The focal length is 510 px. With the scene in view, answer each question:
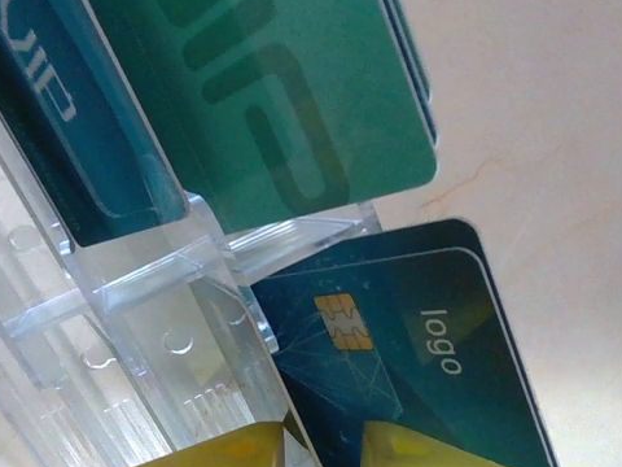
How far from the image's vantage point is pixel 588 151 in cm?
19.8

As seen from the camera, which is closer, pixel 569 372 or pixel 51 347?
pixel 51 347

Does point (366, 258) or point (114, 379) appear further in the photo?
point (114, 379)

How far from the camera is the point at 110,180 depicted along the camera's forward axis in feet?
0.283

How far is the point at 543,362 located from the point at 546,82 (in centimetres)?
11.1

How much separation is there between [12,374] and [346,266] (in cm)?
13.0

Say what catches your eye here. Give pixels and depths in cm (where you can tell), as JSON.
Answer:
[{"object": "green-teal VIP cards", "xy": [280, 96]}, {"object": "clear acrylic slotted card stand", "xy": [73, 356]}, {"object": "dark teal chip card", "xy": [423, 356], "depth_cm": 7.8}]

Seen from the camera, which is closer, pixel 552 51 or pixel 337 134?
pixel 337 134

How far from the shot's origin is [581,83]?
193mm

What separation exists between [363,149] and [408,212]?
4.73 inches

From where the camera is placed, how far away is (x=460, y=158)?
0.606 ft

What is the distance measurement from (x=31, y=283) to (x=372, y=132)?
0.435ft

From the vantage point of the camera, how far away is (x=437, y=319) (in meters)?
0.074

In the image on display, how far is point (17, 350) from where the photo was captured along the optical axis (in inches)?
6.14

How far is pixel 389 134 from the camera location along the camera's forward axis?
0.063 meters

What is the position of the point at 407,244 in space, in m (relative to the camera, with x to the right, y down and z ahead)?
(0.014, 0.002, 0.072)

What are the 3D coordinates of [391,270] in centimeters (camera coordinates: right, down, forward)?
(1.2, 0.6, 7.6)

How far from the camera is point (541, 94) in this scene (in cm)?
19.0
